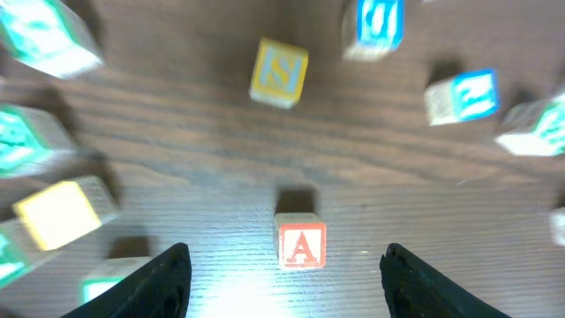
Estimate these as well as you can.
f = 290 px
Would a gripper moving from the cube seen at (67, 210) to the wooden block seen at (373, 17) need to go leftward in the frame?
no
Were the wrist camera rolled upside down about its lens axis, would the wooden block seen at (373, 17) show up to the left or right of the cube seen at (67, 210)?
left
